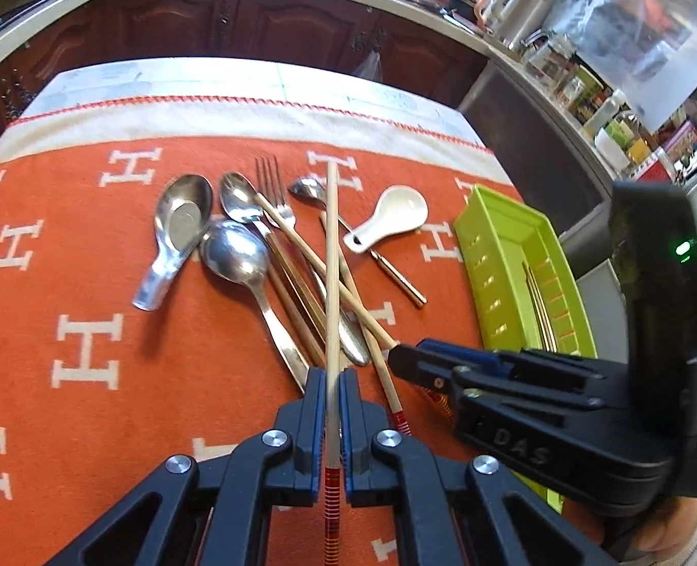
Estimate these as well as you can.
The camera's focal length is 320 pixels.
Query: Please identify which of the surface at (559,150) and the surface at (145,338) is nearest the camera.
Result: surface at (145,338)
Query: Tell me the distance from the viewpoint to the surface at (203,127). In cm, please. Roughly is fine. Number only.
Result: 24
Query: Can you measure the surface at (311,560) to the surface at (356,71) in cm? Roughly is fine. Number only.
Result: 101
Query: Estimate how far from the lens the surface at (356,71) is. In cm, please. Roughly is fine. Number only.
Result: 77
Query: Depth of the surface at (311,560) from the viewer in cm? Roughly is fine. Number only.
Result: 12
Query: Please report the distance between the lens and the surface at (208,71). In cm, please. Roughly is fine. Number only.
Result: 30
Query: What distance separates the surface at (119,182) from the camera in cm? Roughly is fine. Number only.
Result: 19
